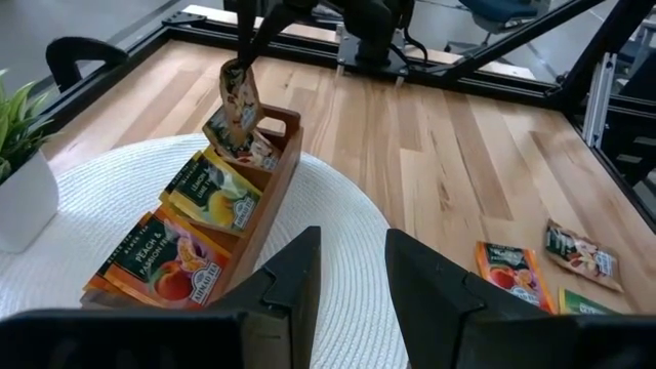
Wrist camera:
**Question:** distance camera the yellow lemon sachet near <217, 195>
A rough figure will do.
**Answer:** ~283 millimetres

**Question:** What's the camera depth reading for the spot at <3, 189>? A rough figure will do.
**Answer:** ~234 millimetres

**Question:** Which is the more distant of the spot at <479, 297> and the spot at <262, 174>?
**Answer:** the spot at <262, 174>

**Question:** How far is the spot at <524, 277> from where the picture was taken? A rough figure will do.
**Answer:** ~322 millimetres

